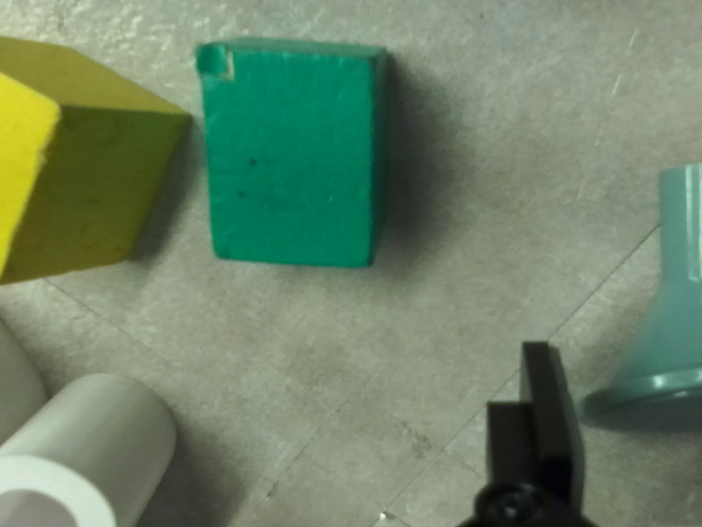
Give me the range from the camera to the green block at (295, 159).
About 0.140 metres.
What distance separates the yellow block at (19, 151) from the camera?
About 0.135 metres.
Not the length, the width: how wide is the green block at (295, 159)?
About 0.033 metres.
